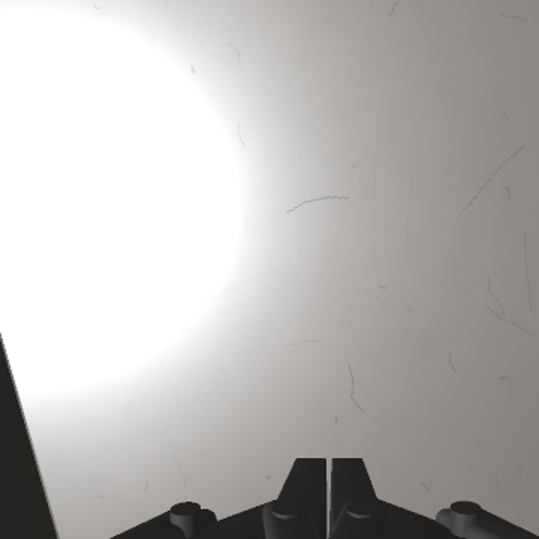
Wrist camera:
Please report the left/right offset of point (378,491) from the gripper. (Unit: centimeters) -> Right: 1.6cm.
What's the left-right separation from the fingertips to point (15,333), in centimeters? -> Left: 11.9cm.
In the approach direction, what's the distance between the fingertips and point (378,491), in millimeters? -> About 134mm.
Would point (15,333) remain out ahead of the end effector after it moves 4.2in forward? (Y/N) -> Y.
